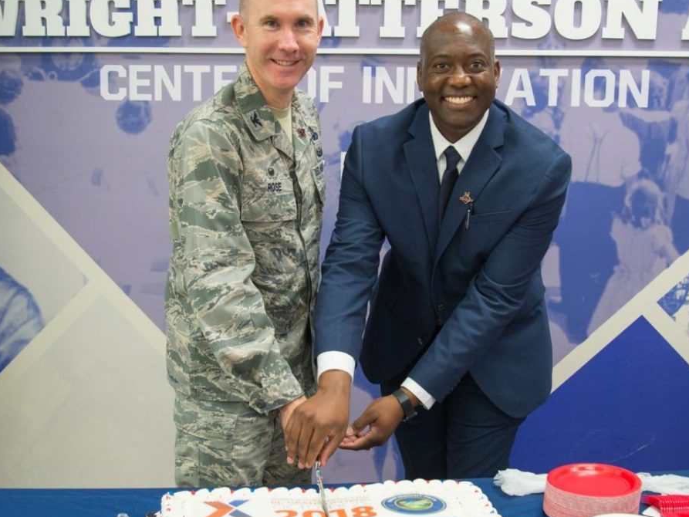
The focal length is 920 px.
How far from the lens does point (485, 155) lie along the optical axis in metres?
2.19

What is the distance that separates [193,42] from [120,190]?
1.89 ft

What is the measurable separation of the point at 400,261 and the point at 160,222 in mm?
1282

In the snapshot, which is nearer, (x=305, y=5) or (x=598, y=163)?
(x=305, y=5)

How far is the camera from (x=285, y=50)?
205 cm

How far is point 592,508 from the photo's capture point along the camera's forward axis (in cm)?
160

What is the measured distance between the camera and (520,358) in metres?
2.30

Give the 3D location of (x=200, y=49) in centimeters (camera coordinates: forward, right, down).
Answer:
(318, -49, -71)

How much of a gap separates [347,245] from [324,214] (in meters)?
1.04

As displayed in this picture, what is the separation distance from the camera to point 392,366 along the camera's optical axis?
2381 mm

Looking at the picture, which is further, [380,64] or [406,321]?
[380,64]

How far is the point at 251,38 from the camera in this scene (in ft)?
6.87

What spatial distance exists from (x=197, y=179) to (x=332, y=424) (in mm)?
578

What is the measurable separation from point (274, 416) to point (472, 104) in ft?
2.80

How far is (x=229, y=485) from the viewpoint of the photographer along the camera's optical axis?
82.8 inches

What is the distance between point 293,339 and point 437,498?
0.66 m

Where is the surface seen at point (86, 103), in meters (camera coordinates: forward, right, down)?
(3.26, -0.89, -0.53)

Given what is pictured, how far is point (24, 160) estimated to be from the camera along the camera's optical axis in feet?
10.9

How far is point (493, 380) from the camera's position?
2.26m

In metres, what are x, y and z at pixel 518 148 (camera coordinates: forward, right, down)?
(2.21, 0.42, -0.27)

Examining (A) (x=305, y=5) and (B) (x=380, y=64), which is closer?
(A) (x=305, y=5)
